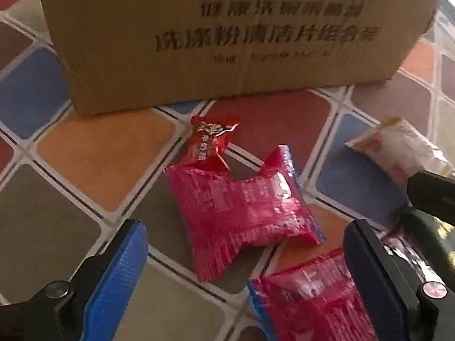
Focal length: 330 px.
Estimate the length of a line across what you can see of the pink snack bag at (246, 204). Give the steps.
True span ≈ 5.8 cm
Edge pixels: (186, 224), (298, 187)
Apparent span = √((298 - 186)² + (224 - 187)²) = 118 px
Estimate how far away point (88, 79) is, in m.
0.16
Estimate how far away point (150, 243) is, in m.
0.15
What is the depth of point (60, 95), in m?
0.20
